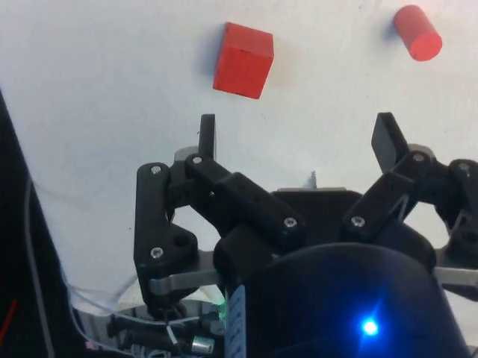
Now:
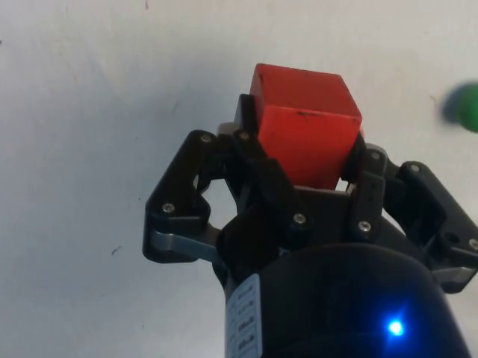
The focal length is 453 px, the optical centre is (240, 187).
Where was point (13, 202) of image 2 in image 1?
[125, 75]
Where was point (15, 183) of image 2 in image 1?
[130, 58]
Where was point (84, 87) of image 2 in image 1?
out of view
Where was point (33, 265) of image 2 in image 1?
[131, 135]
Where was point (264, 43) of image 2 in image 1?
out of view
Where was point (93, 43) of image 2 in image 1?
out of view
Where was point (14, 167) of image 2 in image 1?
[132, 42]
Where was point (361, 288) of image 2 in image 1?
on the gripper
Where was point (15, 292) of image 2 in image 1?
[111, 158]
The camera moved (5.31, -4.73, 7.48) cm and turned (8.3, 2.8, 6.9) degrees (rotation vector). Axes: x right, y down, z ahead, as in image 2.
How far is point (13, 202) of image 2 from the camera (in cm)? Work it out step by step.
In image 1: (125, 75)
Lens distortion: small
Corrected for the turn = (125, 75) rotated by (-8.3, -2.8, -6.9) degrees = (95, 157)
Disparity in x = 95 − 13 = 82 px
Pixels from centre = 95 − 240 = -145 px
Depth = (focal length × move right − pixels from centre × move ahead) / disparity = (453 × 5.31 − (-145) × 7.48) / 82 = (2405.43 − (-1084.6)) / 82 = 3490.03 / 82 = 42.6 cm
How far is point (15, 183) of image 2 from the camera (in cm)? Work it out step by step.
In image 1: (130, 58)
Lens distortion: small
Corrected for the turn = (130, 58) rotated by (-8.3, -2.8, -6.9) degrees = (99, 140)
Disparity in x = 99 − 15 = 84 px
Pixels from centre = 99 − 240 = -141 px
Depth = (focal length × move right − pixels from centre × move ahead) / disparity = (453 × 5.31 − (-141) × 7.48) / 84 = (2405.43 − (-1054.68)) / 84 = 3460.11 / 84 = 41.2 cm
